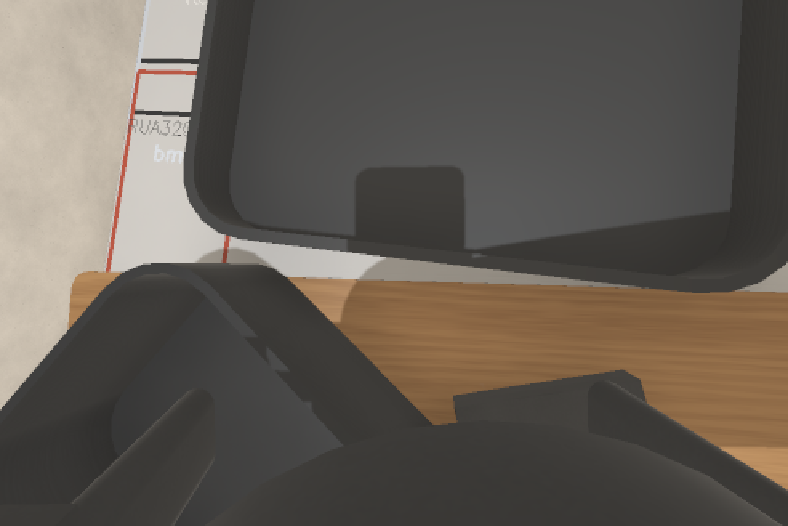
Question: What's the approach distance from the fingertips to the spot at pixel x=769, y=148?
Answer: 2.6 inches.

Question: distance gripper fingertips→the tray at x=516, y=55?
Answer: 7.8 inches.

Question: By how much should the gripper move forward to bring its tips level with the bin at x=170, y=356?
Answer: 5.3 inches.

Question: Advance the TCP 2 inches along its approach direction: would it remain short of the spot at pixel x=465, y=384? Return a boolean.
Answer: True

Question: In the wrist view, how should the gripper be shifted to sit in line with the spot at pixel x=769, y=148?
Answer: Right: 6.4 inches and up: 3.4 inches.

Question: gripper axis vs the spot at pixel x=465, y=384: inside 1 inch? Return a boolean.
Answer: False

